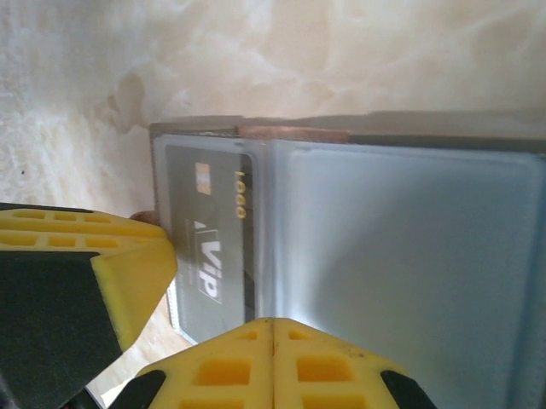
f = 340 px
Question: Once the picture is given a quarter turn to the right, is the grey card @ [209, 247] positioned higher or lower than the pale blue-grey pocket @ [402, 255]?
A. lower
B. higher
Answer: B. higher

Question: Does the pale blue-grey pocket @ [402, 255] fall short of being as far from the camera as the grey card @ [209, 247]?
A. no
B. yes
Answer: B. yes

Question: To put the grey card @ [209, 247] on the opposite side of the pale blue-grey pocket @ [402, 255] in the camera's view, should it be moved right or left?
A. right
B. left
Answer: A. right

Question: Switching sharp focus from the grey card @ [209, 247] to the pale blue-grey pocket @ [402, 255], should the focus distance move nearer or farther?
A. farther
B. nearer
Answer: B. nearer

